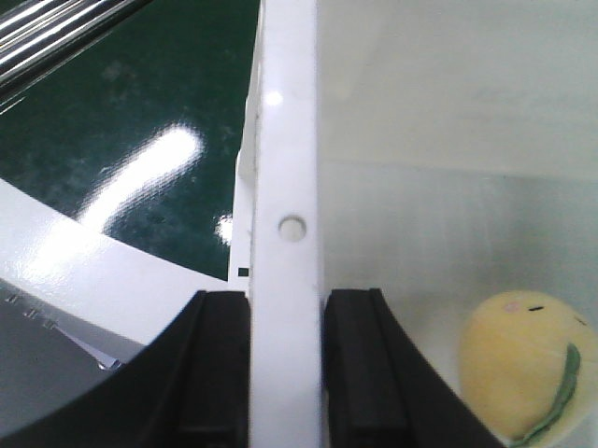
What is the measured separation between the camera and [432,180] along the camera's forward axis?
375mm

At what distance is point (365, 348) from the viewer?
8.2cm

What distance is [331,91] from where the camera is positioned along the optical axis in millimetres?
284

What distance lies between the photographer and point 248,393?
7.7cm

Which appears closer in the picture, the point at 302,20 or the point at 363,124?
the point at 302,20

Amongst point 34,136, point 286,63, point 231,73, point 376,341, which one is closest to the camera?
point 376,341

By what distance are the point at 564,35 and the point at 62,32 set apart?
18.37 inches

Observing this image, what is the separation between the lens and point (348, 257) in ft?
1.112

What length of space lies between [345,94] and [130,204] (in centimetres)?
22.3

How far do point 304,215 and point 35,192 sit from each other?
377 mm

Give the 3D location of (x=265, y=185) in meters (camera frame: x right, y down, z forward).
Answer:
(-0.004, -0.004, 0.100)

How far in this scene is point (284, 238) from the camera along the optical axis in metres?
0.095

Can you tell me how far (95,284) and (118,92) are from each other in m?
0.217

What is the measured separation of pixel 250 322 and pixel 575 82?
0.269 m

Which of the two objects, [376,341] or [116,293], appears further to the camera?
[116,293]

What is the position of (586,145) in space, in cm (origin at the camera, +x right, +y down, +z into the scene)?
(21.9, -4.3, 33.5)

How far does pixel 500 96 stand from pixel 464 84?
0.030 metres

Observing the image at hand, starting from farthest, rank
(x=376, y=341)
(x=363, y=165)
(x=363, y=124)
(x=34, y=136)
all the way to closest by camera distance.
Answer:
1. (x=34, y=136)
2. (x=363, y=165)
3. (x=363, y=124)
4. (x=376, y=341)

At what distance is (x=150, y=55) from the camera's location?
1.644ft

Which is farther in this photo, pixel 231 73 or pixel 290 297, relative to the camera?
pixel 231 73

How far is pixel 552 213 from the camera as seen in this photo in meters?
0.376

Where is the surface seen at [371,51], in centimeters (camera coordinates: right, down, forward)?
(4.7, -8.2, 24.9)

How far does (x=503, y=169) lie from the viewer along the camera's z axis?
0.381 metres
